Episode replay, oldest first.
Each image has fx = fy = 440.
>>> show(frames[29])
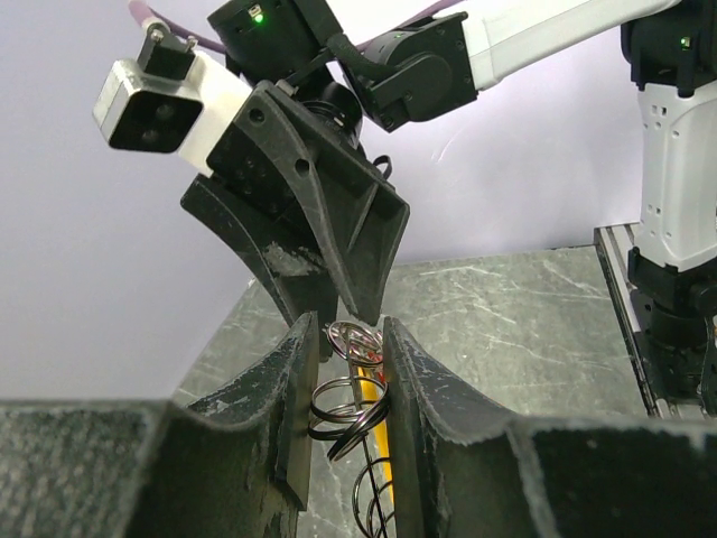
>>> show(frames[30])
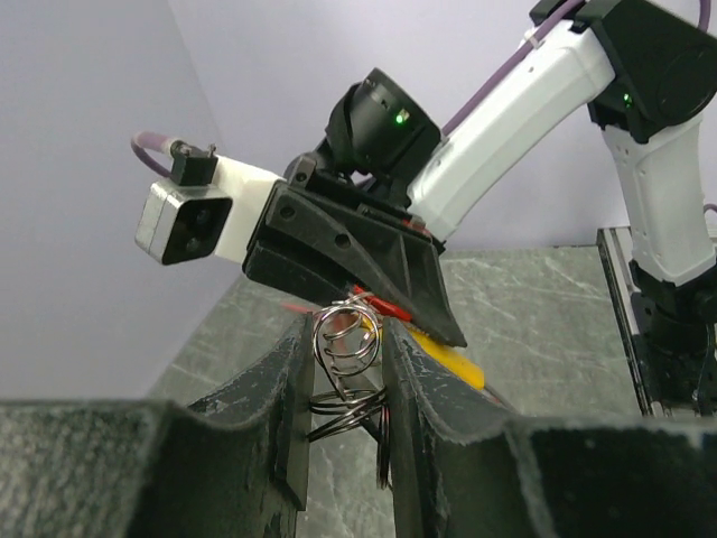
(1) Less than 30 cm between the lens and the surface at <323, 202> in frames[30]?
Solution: Yes.
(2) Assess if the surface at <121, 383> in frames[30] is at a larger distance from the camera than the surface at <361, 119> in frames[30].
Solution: Yes.
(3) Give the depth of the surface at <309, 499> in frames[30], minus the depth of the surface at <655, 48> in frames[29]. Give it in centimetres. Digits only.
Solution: 14.9
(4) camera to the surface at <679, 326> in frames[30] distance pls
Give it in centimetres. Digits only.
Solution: 50.7
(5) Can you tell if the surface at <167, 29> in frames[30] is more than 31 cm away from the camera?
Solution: Yes.
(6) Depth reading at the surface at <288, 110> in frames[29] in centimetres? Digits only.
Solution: 21.3
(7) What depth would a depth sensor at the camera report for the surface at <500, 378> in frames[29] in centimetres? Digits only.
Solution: 59.5
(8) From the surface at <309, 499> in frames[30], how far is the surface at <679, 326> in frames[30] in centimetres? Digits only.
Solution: 47.7
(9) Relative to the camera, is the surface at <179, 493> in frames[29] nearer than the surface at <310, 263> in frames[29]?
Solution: Yes.
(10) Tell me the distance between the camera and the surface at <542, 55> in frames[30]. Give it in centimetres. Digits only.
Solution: 31.8
